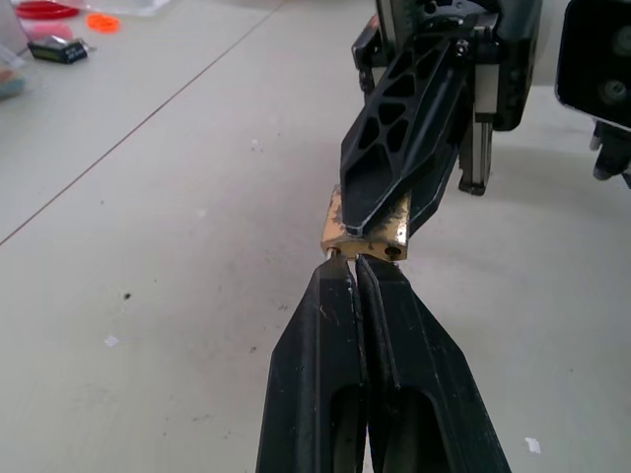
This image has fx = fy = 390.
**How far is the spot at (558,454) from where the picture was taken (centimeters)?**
15.4 cm

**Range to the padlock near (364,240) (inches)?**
4.0 in

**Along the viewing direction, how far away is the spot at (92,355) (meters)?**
0.175 m

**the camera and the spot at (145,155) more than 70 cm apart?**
no

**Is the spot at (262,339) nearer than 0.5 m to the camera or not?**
yes

